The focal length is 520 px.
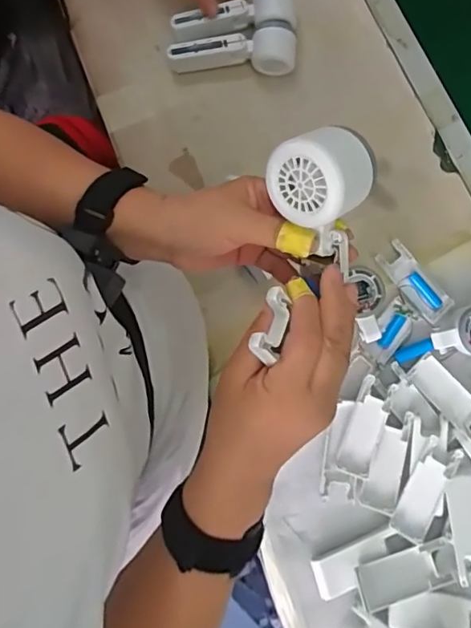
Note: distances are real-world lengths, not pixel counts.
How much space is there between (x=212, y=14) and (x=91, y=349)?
0.509 metres

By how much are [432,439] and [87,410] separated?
0.438 metres

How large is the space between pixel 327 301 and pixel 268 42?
16.49 inches

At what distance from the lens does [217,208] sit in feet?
1.142

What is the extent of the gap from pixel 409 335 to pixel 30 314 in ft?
1.531

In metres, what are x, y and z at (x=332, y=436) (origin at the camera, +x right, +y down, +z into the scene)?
(0.115, 0.121, 0.627)

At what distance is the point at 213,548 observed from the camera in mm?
380

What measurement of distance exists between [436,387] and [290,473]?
0.624ft

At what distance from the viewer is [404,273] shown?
2.047 ft

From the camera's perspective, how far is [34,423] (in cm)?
27.4

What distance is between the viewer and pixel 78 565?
0.287m

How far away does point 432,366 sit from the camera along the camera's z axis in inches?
24.58

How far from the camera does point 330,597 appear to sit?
624mm

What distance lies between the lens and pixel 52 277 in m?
0.287

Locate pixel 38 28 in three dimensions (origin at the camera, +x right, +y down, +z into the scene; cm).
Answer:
(-30.4, -44.5, 74.6)

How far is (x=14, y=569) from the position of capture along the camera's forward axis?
0.264 metres

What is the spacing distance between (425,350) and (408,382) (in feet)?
0.138

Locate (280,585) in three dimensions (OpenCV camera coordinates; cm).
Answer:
(5.7, 26.2, 64.2)
